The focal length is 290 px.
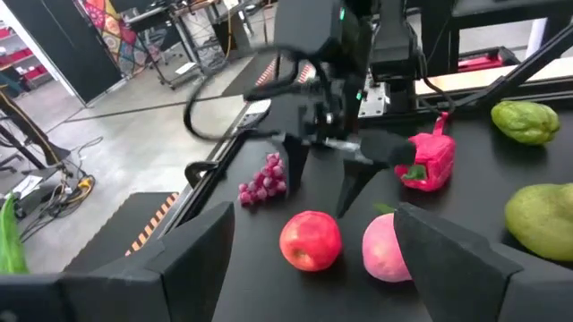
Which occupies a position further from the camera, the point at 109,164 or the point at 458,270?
the point at 109,164

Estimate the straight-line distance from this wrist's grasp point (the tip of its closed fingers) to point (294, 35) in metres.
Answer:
0.19

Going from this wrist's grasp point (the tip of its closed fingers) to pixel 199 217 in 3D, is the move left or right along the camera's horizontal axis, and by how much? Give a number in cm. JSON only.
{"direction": "left", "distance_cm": 3.8}

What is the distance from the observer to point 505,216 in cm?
32.6

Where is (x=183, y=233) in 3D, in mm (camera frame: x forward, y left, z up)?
(78, 28, -19)

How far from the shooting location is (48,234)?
216.6 centimetres

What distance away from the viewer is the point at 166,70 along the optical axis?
4515mm

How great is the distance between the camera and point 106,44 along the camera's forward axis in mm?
4481

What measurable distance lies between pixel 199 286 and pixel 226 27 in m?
4.38

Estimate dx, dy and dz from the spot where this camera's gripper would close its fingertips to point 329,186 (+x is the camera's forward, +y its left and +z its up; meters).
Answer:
(0.379, -0.057, -0.019)

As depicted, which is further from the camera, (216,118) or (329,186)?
(216,118)

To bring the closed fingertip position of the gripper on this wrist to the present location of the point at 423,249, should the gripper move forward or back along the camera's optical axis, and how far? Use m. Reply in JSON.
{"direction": "back", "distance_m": 0.023}

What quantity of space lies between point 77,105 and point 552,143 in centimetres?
572.6

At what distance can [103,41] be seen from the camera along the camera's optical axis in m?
4.44

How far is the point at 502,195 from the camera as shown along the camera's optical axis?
37.8 cm

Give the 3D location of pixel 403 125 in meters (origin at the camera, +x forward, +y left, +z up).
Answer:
(0.550, -0.217, 0.072)

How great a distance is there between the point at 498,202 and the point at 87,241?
234.4cm

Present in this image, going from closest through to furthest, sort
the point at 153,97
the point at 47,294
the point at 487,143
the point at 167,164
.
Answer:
the point at 47,294 < the point at 487,143 < the point at 167,164 < the point at 153,97

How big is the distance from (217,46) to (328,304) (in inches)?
179.21

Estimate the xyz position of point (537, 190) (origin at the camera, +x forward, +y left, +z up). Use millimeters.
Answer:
(300, -260, -28)

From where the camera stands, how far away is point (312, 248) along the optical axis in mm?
342

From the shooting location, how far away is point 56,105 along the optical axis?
15.926 feet

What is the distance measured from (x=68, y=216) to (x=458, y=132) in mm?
2760

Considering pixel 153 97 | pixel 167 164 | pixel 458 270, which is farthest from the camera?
pixel 153 97

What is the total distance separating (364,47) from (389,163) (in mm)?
124

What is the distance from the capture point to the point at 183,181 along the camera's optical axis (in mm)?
2176

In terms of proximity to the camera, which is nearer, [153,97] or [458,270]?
[458,270]
